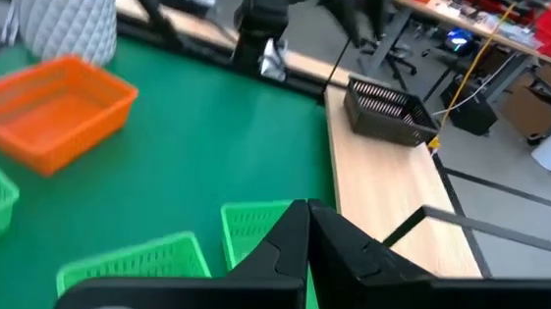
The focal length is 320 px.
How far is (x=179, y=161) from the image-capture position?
0.434m

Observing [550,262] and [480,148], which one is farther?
[480,148]

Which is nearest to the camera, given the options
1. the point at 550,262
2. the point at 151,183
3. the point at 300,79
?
the point at 151,183

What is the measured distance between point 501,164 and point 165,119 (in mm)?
2848

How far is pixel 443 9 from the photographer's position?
226.8 cm

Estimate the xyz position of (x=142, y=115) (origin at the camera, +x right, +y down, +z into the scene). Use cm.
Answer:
(-19.6, -5.8, 47.1)

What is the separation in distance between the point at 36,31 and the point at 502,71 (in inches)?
132.12

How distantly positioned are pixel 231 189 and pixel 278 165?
9.4 centimetres

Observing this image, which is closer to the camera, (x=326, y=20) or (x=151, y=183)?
(x=151, y=183)

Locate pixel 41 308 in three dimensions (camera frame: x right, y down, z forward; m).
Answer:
(-0.203, 0.134, 0.273)

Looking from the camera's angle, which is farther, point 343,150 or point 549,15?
point 549,15

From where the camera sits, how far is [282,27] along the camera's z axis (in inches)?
22.72

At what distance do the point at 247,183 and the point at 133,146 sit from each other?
16.2 cm

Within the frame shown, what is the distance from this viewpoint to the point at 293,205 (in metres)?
0.100

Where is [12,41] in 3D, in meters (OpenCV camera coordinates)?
(-0.407, -0.175, 0.491)

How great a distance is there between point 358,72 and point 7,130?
286.8 cm

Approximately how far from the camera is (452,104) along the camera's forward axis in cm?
261.8

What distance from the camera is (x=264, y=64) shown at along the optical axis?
64.6 cm

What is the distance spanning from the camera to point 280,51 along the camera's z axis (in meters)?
0.711

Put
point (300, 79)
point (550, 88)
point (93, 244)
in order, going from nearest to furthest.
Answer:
point (93, 244) < point (300, 79) < point (550, 88)

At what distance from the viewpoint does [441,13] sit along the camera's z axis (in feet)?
7.115

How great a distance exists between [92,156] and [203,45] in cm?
33.9

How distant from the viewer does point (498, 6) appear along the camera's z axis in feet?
10.354
